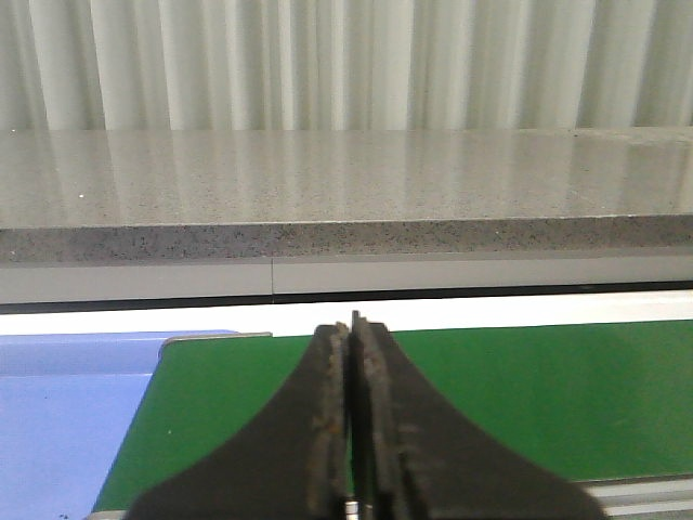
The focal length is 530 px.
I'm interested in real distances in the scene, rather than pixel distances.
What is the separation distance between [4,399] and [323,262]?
31.1cm

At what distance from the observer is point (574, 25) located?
3.294 ft

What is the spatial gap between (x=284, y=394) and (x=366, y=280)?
514mm

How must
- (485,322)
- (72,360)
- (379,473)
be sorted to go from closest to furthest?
(379,473), (72,360), (485,322)

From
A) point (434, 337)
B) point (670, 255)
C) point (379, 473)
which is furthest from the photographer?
point (670, 255)

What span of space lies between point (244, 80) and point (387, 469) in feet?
3.382

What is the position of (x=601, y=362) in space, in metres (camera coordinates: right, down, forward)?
(0.173, 0.086, 0.365)

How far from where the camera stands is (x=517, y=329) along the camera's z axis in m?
0.404

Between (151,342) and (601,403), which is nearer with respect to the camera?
(601,403)

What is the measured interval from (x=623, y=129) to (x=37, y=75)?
1154 millimetres

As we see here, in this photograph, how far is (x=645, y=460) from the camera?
27.9 cm

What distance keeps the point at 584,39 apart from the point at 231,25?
2.162 ft

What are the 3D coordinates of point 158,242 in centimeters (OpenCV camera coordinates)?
(-19.7, 0.6, 55.7)

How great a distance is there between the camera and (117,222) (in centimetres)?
55.6

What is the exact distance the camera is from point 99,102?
1.048 metres

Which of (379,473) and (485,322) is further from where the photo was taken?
(485,322)

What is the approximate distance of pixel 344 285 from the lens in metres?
0.601

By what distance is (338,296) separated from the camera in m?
0.606

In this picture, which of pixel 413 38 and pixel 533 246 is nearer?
pixel 533 246

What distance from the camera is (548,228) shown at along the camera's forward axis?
0.590 metres

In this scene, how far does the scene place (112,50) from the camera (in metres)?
0.996

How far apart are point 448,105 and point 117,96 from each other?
2.110 ft

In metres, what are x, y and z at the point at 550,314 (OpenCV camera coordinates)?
(0.212, 0.082, 0.556)
